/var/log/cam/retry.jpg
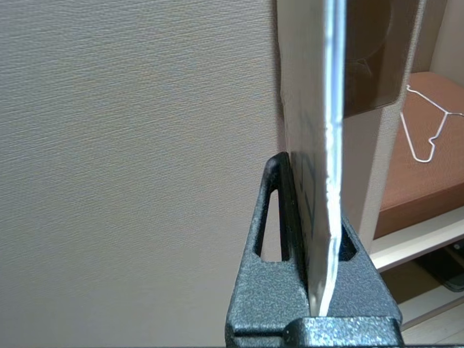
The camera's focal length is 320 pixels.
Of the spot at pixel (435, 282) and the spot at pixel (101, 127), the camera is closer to the spot at pixel (101, 127).
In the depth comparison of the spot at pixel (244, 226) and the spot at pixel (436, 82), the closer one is the spot at pixel (244, 226).
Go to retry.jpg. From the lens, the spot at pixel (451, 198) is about 60.1 centimetres away.
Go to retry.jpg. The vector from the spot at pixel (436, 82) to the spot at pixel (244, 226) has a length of 88.5 centimetres.
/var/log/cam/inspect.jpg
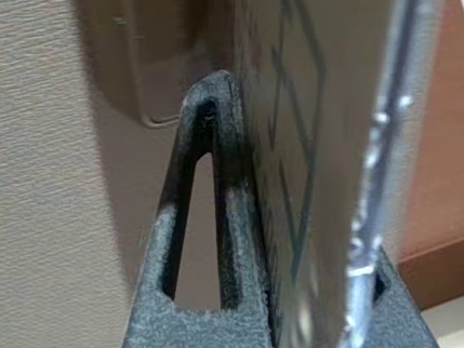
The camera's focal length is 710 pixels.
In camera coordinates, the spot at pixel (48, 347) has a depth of 21.9 centimetres.
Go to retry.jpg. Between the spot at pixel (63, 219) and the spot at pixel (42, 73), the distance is 8.5 centimetres.
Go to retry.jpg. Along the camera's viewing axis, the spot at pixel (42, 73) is 15.1 centimetres out.
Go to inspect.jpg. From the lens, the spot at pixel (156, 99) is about 16.3 centimetres away.
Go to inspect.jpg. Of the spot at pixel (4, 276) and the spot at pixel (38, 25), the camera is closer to the spot at pixel (38, 25).
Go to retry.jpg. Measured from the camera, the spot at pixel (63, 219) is 19.5 centimetres away.
